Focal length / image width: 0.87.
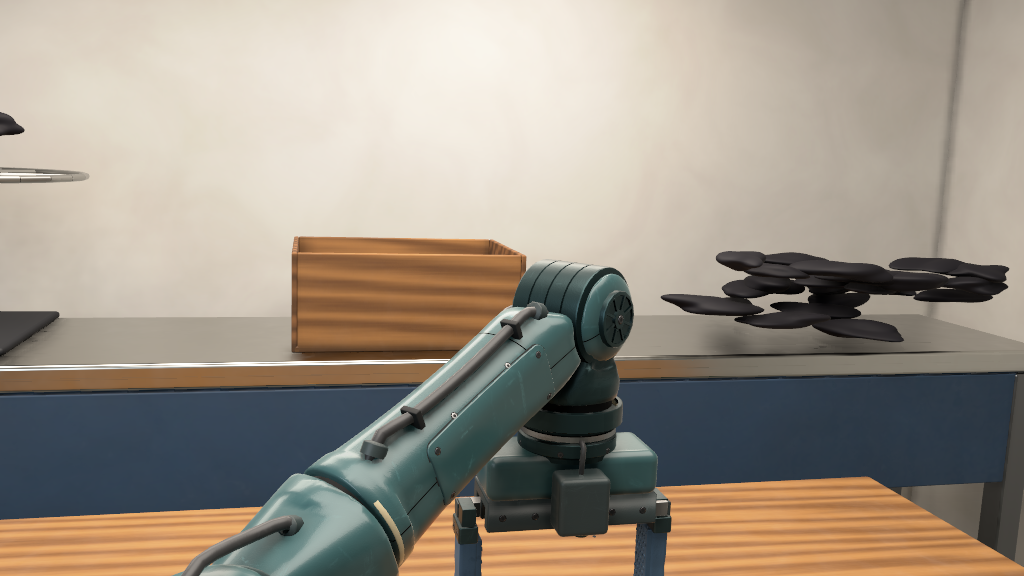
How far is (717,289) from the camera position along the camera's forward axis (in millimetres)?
2968

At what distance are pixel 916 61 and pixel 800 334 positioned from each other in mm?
1235

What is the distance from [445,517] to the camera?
1542 millimetres

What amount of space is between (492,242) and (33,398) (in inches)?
44.12

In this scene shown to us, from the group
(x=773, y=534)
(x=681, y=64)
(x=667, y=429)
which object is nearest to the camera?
(x=773, y=534)

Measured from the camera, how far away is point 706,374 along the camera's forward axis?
82.08 inches

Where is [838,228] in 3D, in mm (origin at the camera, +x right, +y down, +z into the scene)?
(1110, -202, 3033)

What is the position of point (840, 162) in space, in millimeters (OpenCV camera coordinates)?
(1104, -422, 2998)

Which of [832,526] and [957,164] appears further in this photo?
[957,164]

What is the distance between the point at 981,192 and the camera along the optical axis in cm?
292.9

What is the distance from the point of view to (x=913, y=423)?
7.323 ft

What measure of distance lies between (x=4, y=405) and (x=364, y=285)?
743 millimetres

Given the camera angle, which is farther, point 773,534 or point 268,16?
point 268,16

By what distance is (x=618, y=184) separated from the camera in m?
2.837

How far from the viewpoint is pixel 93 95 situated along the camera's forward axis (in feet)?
8.081

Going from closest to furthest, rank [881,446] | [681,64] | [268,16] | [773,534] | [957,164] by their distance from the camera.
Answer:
1. [773,534]
2. [881,446]
3. [268,16]
4. [681,64]
5. [957,164]

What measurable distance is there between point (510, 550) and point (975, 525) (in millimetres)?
2198

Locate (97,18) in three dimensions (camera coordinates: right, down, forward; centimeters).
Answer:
(-113.2, -73.6, 243.7)

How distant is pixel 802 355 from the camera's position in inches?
84.13

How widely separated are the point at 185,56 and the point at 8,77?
46.1cm

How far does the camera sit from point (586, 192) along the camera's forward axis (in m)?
2.817

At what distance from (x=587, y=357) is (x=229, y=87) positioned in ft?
7.400
